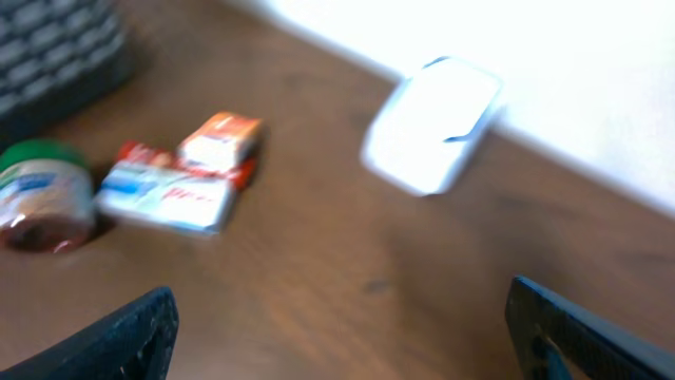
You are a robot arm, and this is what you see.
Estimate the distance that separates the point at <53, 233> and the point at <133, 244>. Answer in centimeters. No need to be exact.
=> About 6 centimetres
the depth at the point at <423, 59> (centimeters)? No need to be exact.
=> About 44 centimetres
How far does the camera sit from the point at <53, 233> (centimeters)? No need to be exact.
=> About 29 centimetres
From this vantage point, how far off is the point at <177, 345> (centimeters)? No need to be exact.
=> About 28 centimetres
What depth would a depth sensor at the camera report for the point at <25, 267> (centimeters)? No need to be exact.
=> About 31 centimetres
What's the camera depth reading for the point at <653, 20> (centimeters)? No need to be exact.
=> About 28 centimetres
